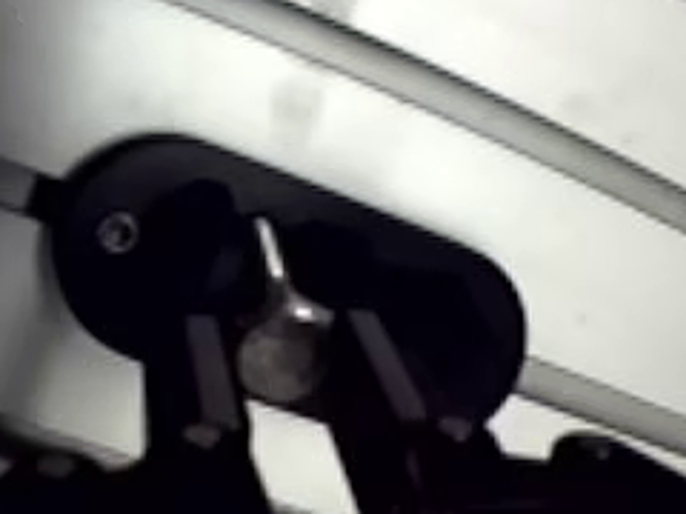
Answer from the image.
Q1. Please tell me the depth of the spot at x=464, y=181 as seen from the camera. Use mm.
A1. 236

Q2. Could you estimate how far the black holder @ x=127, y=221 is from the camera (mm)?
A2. 208

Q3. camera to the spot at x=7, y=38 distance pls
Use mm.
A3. 202

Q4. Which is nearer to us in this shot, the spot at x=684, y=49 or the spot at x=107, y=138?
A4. spot at x=107, y=138

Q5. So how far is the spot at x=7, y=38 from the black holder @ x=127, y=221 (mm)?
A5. 43

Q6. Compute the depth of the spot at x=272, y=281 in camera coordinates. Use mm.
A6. 193

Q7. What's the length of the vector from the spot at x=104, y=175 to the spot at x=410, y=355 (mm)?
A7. 70

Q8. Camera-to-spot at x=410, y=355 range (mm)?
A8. 219

